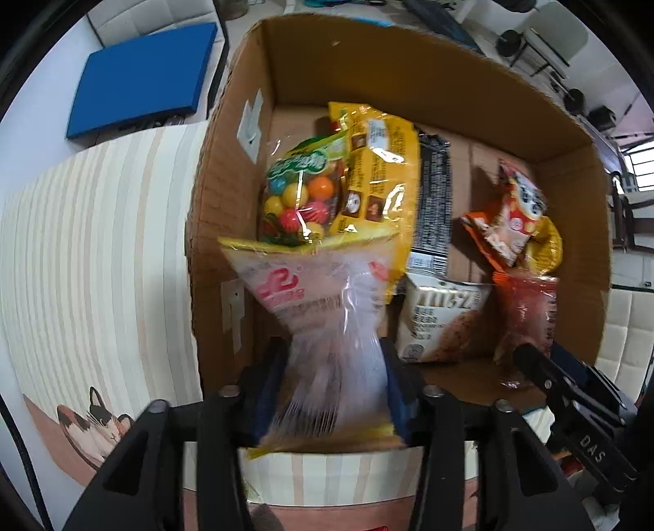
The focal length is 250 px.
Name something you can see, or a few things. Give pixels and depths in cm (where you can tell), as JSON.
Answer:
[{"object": "striped tablecloth", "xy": [101, 253]}, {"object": "yellow snack bag", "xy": [380, 171], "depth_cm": 14.7}, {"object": "cardboard box", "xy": [429, 77], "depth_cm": 12.3}, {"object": "cream packet", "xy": [441, 322], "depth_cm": 16.3}, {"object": "black wrapper", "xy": [433, 204], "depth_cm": 16.5}, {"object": "clear bread packet", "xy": [327, 327]}]

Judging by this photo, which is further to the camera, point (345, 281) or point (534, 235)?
point (534, 235)

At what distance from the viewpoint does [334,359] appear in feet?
0.302

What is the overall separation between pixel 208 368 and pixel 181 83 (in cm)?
57.3

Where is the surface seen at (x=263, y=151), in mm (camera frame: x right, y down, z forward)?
(-47, -90, 161)

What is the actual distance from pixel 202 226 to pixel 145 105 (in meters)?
0.541

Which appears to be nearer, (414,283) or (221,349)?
(221,349)

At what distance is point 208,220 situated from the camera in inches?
3.89

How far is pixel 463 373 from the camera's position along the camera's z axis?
6.70 inches

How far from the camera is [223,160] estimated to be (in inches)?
4.07

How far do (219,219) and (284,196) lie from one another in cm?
4.7

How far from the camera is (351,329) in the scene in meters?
0.093

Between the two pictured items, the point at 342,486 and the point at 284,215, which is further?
the point at 342,486

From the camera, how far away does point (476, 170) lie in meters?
0.192

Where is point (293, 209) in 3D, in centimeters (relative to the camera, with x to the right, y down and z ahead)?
(-2.1, -3.9, 14.3)

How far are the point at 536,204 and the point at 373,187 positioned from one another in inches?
5.99

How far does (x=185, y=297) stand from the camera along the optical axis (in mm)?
182

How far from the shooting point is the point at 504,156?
0.195m
